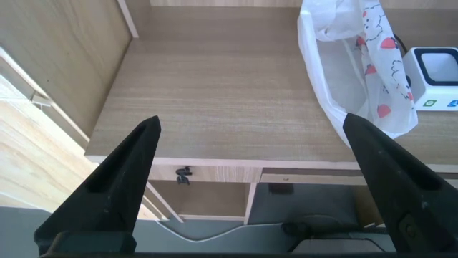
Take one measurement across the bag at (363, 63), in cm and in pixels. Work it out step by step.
Actual size ≈ 15.9 cm
Endpoints: (310, 81), (400, 52)
Size in pixels = √((400 − 310)² + (81 − 52)²) = 95 px
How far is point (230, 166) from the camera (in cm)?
43.3
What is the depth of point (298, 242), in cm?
102.6
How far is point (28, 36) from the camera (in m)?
0.33
